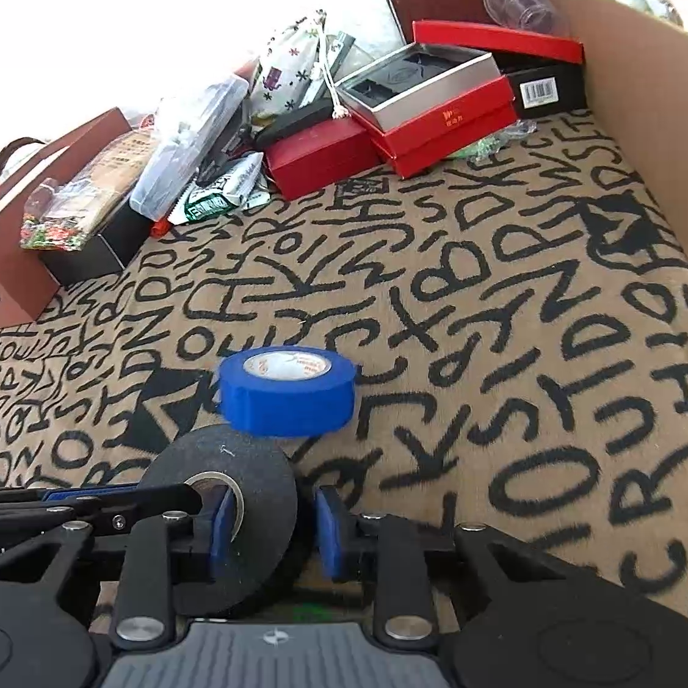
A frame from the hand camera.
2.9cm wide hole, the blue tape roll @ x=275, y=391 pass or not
No

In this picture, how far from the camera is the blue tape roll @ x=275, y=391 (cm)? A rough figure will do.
Its depth is about 17cm.

